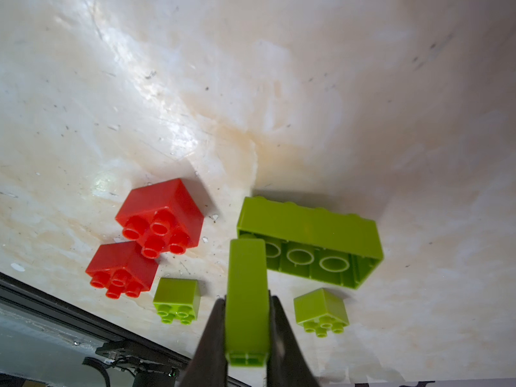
<question>From the long lime-green brick @ <310, 227>, how far is the narrow lime-green brick @ <245, 268> in m? Digits only.</question>
<answer>0.037</answer>
<question>Edge to edge, how wide is the narrow lime-green brick @ <245, 268> in m? Digits only.</question>
<answer>0.015</answer>
<question>From where this photo was taken, how far away is the narrow lime-green brick @ <245, 268> in m? Digits only.</question>
<answer>0.086</answer>
